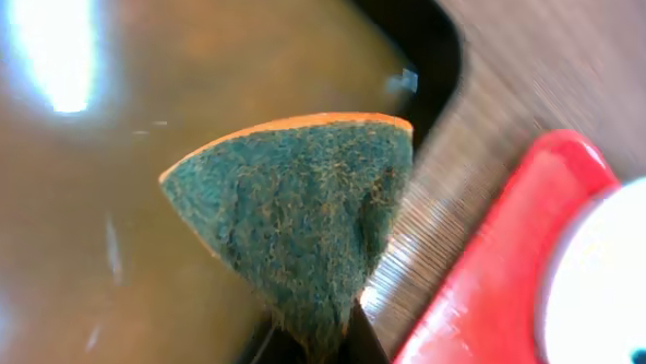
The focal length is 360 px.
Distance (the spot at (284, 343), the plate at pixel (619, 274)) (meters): 0.339
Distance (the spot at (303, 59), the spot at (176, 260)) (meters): 0.112
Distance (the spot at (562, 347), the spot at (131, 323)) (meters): 0.302
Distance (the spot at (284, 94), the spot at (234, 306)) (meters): 0.106
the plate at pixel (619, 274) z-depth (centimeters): 28.7
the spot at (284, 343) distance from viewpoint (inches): 2.6
